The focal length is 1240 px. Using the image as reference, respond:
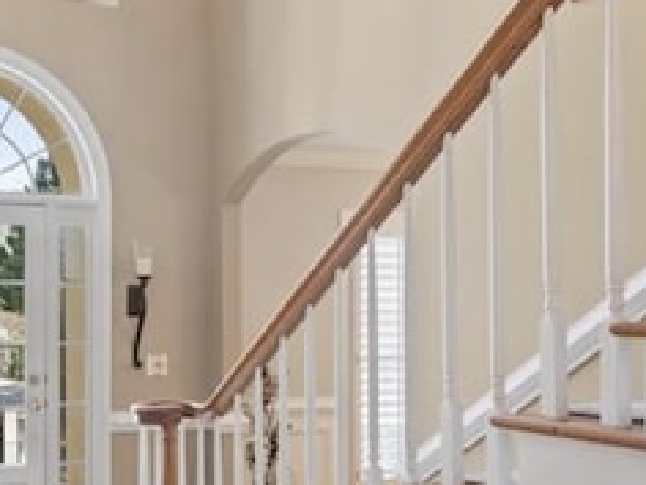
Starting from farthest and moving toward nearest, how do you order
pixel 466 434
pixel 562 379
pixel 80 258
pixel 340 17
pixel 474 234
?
1. pixel 80 258
2. pixel 340 17
3. pixel 474 234
4. pixel 466 434
5. pixel 562 379

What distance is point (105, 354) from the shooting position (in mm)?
6640

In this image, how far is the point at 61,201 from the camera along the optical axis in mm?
6611

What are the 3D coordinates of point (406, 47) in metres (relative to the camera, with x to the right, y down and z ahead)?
(0.32, -0.76, 4.84)

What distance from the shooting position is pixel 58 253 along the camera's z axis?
262 inches

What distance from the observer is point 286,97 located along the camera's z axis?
595cm

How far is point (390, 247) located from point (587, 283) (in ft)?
14.2

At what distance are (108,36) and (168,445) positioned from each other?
3.21 meters

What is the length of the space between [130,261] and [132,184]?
42 cm

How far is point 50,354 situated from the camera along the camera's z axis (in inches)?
261

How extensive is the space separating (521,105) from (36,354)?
11.3ft

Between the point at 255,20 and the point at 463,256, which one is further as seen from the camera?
the point at 255,20

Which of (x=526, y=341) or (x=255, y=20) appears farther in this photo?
(x=255, y=20)

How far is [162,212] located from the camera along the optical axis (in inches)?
267

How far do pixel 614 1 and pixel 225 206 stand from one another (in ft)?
15.4

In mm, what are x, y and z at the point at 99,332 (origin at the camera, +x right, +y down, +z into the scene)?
(-1204, 487, 6652)

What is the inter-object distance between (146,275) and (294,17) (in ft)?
5.58

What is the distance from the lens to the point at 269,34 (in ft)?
20.0

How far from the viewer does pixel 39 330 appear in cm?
659

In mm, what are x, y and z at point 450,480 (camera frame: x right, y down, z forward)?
(267, 509, 2786)

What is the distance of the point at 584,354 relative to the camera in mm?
3449

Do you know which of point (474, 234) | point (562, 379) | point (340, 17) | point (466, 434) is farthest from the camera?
point (340, 17)

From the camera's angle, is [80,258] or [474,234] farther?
[80,258]
